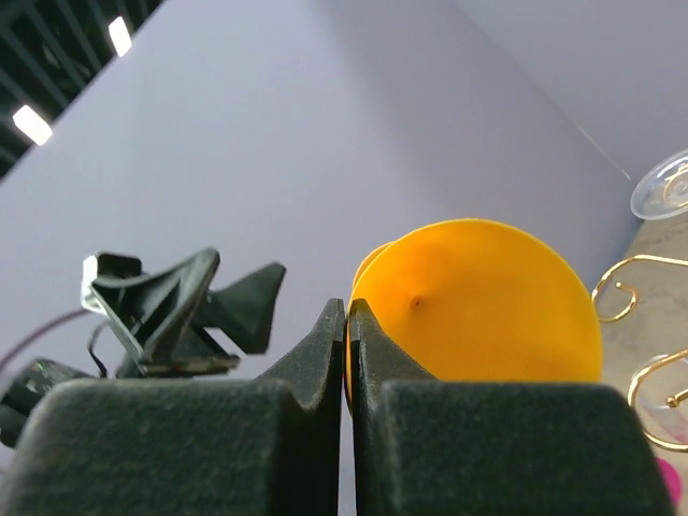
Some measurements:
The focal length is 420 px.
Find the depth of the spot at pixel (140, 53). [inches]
26.3 inches
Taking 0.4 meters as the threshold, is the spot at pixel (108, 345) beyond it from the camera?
yes
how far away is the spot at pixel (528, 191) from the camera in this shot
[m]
0.813 meters
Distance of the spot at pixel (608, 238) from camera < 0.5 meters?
no
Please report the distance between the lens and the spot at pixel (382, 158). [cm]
74.9 centimeters
